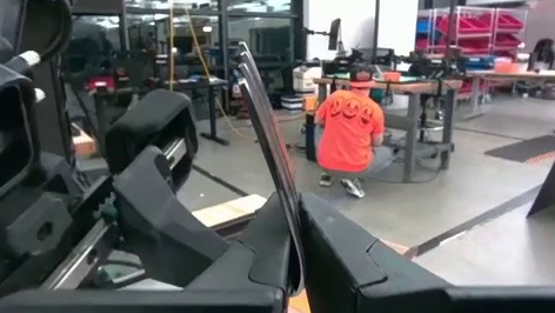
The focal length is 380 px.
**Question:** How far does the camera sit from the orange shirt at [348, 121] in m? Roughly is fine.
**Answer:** 2.7

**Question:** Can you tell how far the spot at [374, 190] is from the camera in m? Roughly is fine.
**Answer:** 3.1

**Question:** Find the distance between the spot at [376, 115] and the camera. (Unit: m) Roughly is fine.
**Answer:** 2.7

